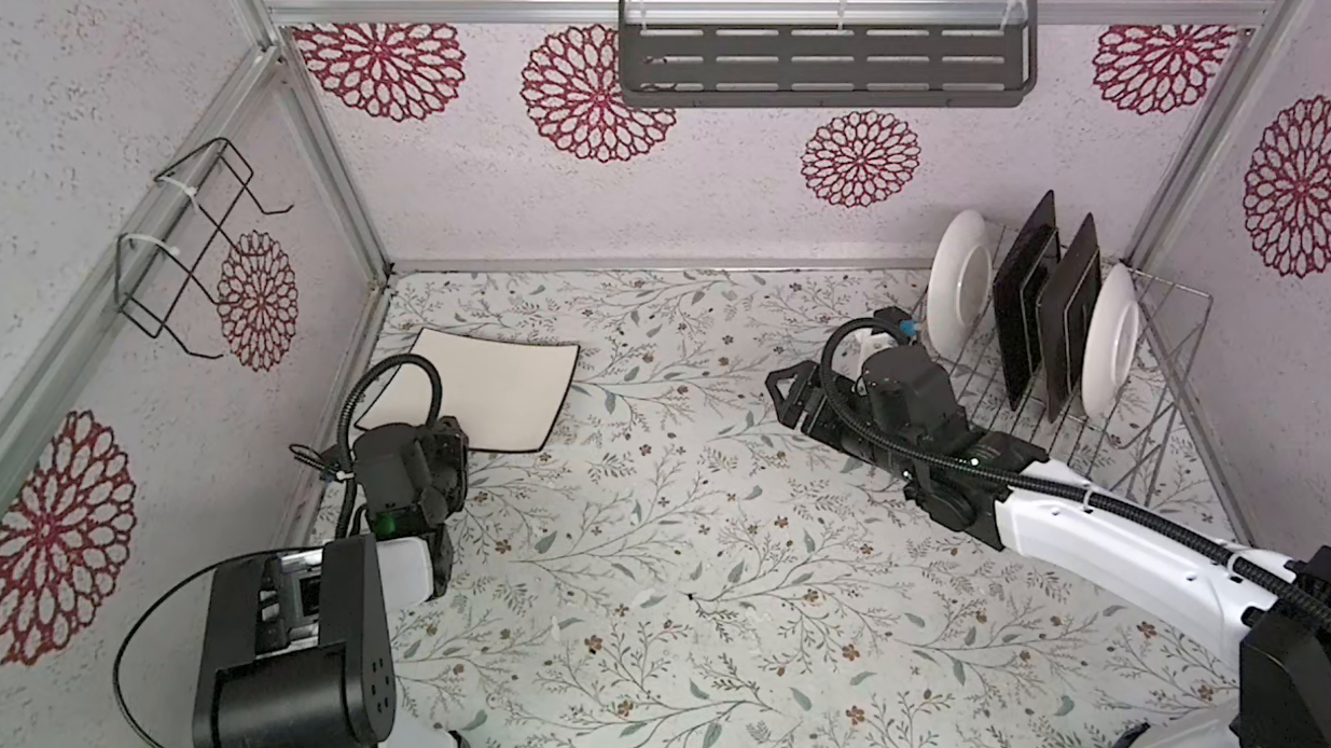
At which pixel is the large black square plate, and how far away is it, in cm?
(1030, 257), 98.0 cm
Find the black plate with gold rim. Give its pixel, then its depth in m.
(1064, 304), 0.932 m
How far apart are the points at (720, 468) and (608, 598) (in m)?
0.212
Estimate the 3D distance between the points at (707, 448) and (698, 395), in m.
0.086
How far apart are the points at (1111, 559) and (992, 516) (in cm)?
8.9
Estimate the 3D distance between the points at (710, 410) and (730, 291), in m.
0.217
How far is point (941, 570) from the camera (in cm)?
93.4
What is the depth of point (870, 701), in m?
0.840
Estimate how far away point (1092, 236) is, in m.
1.019
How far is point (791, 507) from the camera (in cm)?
98.2
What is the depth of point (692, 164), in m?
1.147
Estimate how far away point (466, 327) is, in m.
1.161
